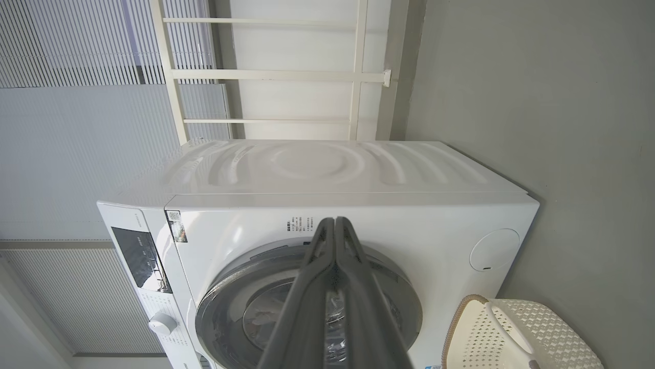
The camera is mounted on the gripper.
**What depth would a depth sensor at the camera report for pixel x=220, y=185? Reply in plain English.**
About 0.432 meters from the camera.

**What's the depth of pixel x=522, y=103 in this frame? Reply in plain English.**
Depth: 0.472 meters.

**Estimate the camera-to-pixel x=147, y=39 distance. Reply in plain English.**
About 0.899 meters.

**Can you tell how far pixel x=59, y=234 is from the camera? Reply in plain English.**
Maybe 1.192 meters.

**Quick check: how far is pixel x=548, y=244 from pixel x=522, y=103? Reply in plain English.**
approx 0.264 meters

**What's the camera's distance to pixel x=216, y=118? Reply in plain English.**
About 1.029 meters from the camera.

